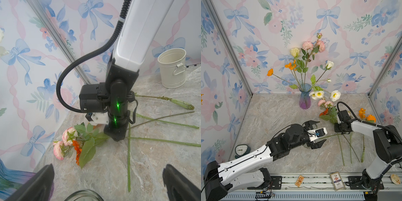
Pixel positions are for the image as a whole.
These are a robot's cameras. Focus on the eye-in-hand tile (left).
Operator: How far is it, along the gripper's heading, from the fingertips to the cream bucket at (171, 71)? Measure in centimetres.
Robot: 37.2 centimetres
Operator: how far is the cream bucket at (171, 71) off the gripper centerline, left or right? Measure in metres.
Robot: 0.244 metres to the right
